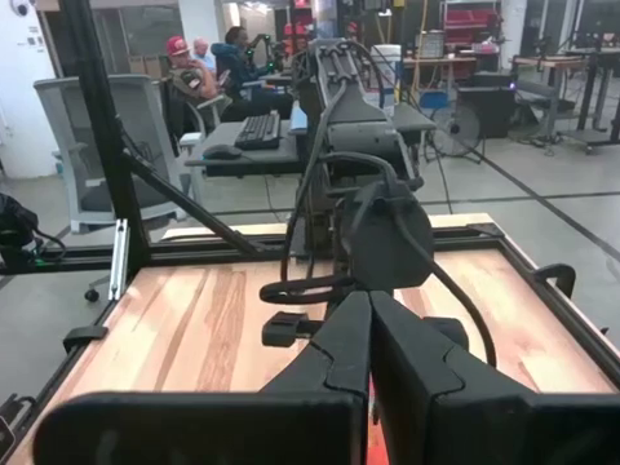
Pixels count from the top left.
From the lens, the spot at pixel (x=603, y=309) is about 6.6 feet away.
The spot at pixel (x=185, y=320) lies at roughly 2.2 feet from the camera.
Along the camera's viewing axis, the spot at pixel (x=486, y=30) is 13.2 feet out.
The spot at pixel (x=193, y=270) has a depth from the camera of 2.7 feet.
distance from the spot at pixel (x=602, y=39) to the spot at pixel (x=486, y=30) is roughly 3.4 feet
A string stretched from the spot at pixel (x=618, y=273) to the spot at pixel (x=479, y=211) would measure 3.4 feet.
